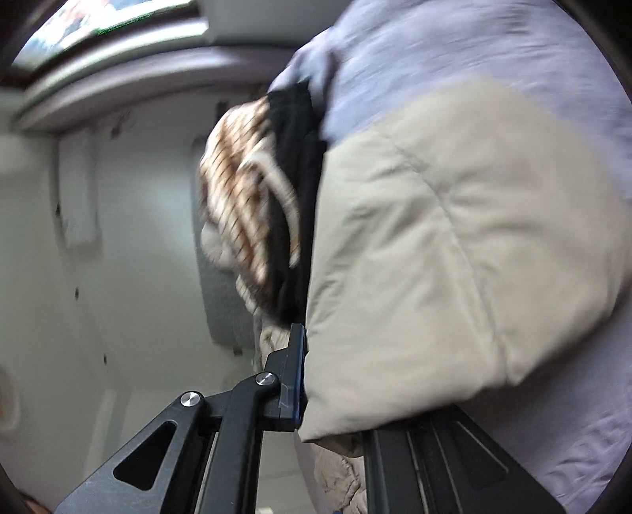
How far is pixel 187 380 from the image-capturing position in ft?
6.580

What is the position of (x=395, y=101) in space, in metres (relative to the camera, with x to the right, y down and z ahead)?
(0.086, -0.169, 0.197)

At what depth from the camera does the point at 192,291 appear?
5.649ft

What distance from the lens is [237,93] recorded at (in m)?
1.325

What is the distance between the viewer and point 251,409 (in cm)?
6.3

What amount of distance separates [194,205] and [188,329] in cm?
102.6

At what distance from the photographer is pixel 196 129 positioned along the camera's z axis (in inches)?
52.87

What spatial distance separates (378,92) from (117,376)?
304.3 cm

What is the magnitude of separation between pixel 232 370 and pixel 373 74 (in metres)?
2.396

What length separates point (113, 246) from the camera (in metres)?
1.430

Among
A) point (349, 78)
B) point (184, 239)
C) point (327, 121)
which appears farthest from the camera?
point (184, 239)

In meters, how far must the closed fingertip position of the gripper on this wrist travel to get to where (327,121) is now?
0.323

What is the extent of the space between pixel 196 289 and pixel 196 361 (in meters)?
0.772

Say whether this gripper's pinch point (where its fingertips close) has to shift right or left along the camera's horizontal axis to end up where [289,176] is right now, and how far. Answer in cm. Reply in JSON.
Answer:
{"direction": "left", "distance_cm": 3.8}

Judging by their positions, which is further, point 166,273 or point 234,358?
point 234,358

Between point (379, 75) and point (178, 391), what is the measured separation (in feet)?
9.187

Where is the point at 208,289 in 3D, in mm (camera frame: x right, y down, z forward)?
(-760, 169, 1661)

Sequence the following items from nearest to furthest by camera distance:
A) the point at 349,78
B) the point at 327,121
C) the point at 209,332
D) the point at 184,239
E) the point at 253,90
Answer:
the point at 349,78
the point at 327,121
the point at 253,90
the point at 184,239
the point at 209,332

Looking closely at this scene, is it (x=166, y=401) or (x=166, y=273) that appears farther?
(x=166, y=401)

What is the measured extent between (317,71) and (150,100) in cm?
168.3

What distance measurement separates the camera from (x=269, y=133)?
16.60 inches

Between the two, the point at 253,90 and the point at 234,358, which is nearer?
the point at 253,90

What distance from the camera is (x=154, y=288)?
1632 mm

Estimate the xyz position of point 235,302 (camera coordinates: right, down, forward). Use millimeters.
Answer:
(-560, 266, 1695)

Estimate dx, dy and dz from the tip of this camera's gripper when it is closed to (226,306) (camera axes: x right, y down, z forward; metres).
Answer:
(-0.638, 0.260, 1.576)

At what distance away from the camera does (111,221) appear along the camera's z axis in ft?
4.479

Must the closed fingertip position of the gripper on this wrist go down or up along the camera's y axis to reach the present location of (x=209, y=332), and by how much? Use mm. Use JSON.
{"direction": "down", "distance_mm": 523}
